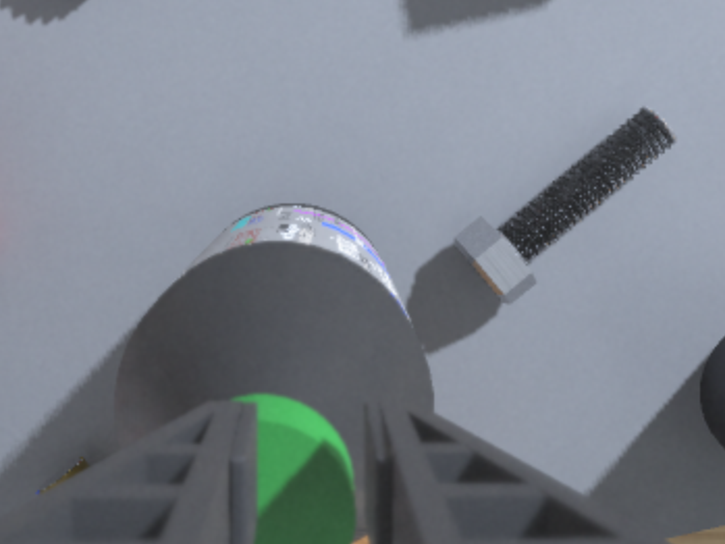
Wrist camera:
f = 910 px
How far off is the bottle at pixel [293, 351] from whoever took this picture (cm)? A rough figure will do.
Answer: approx. 16 cm
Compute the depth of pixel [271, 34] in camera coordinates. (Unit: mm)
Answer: approx. 294 mm
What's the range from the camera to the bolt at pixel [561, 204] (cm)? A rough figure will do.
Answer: approx. 29 cm
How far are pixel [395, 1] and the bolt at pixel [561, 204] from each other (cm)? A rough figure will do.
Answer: approx. 9 cm
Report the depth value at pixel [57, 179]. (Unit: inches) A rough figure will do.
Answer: approx. 12 in
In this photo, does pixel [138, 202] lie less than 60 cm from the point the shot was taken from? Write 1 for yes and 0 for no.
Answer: 1
